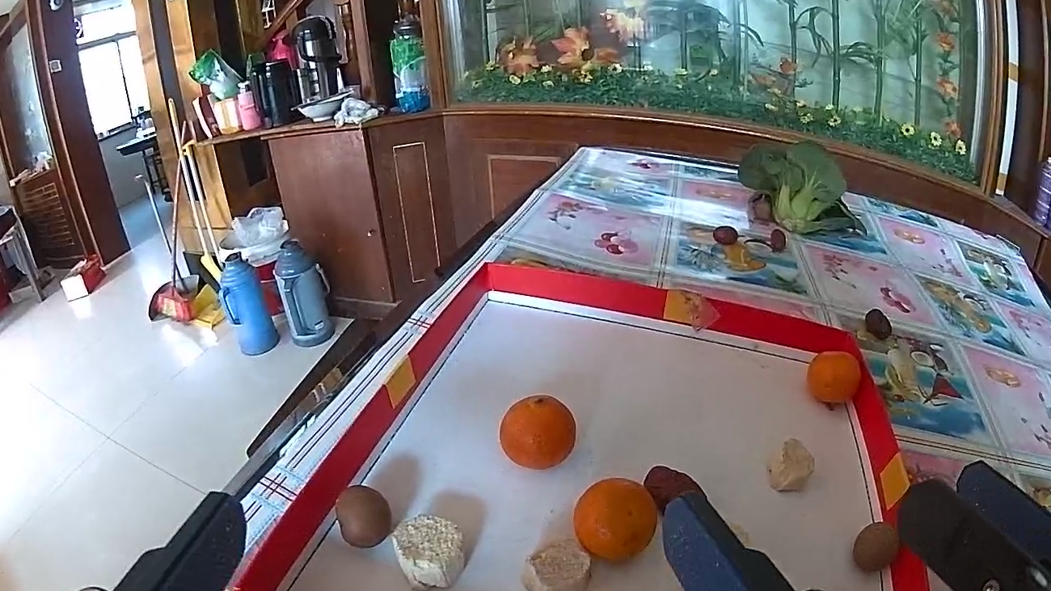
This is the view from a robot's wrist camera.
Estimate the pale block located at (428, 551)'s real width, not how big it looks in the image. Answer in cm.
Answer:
2.5 centimetres
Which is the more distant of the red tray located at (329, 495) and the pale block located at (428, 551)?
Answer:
the red tray
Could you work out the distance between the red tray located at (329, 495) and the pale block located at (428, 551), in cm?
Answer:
5.5 centimetres
